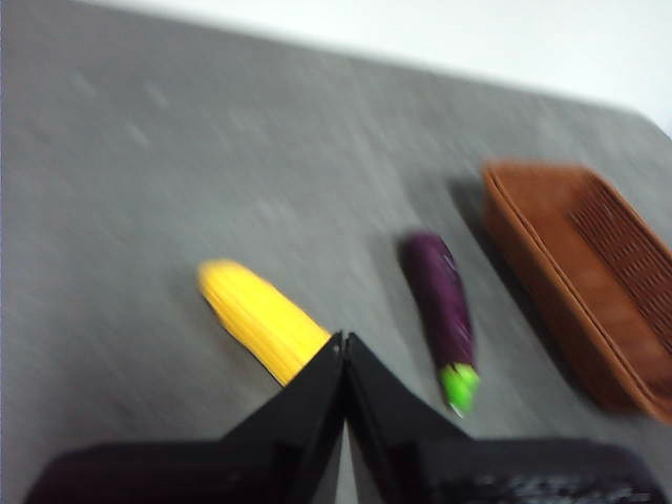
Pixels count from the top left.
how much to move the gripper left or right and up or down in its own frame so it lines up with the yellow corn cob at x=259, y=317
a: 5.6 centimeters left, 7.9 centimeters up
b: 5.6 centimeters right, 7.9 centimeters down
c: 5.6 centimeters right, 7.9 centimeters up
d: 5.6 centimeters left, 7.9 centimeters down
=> d: 5.6 centimeters left, 7.9 centimeters down
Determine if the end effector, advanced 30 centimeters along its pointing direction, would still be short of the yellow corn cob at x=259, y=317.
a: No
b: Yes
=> a: No
